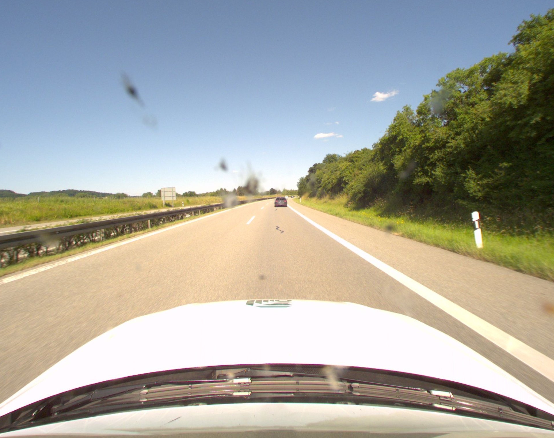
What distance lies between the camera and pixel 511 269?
5836 millimetres

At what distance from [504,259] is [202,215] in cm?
1935

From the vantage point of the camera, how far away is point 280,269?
19.6 ft

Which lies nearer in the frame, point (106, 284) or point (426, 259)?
point (106, 284)

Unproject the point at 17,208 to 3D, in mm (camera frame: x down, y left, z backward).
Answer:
(-1061, 26313, -27095)

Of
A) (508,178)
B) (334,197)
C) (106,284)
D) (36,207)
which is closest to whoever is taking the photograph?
(106,284)

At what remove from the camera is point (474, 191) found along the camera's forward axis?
1167 centimetres

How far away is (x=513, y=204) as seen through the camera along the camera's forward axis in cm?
1098

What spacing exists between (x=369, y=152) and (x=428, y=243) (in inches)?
1162

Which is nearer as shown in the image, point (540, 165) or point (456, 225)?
point (540, 165)

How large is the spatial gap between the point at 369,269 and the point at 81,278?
567cm

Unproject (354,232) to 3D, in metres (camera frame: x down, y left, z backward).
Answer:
(0.51, -3.12, -11.63)

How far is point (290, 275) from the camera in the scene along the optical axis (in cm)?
552

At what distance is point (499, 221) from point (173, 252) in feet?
38.1

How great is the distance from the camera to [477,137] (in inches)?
493

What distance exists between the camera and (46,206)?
2928cm

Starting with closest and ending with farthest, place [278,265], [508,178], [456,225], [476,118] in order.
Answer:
[278,265]
[508,178]
[456,225]
[476,118]

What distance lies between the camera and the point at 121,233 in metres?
12.0

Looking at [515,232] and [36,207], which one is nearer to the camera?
[515,232]

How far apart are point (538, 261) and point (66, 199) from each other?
4395cm

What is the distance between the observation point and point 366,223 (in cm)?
1459

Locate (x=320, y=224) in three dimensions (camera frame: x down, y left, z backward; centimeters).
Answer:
(25, -227, -1498)

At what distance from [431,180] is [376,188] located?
10213mm
